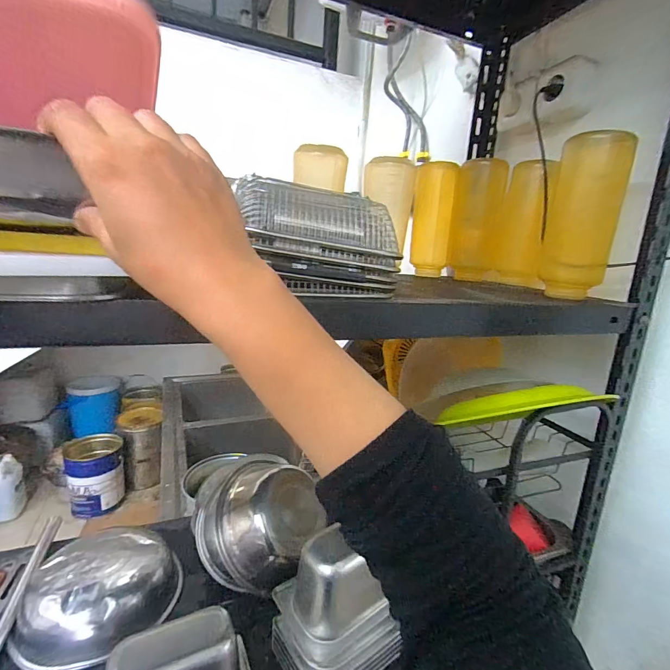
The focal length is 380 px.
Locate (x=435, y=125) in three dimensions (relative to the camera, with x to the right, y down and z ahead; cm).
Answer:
(28.1, -58.6, 105.2)

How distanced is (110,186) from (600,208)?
0.587 m

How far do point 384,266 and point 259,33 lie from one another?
141.5cm

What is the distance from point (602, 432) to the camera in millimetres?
541

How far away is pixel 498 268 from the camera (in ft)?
2.241

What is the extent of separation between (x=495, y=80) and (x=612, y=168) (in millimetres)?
439

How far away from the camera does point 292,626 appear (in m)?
0.487

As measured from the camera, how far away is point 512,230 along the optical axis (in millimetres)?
659

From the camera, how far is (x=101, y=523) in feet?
7.410

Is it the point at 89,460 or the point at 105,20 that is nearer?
the point at 105,20

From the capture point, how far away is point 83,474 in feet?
7.742

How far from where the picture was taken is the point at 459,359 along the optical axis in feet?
2.405

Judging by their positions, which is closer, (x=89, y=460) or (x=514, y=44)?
(x=514, y=44)

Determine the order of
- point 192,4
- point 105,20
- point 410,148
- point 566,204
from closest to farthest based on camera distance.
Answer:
point 105,20 < point 566,204 < point 410,148 < point 192,4

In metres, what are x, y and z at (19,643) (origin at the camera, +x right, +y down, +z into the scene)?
(-0.432, 0.422, 0.514)

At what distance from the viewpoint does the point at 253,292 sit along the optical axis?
178mm

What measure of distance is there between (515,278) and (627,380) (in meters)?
0.227

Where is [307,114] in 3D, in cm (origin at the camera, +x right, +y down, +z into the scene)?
(-9.8, -78.6, 133.8)

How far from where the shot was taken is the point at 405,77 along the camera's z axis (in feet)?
3.745

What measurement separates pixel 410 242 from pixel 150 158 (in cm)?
67.2

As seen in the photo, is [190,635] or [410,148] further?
[410,148]

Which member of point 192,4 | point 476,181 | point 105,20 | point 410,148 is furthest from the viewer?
point 192,4

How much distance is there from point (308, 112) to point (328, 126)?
82 millimetres
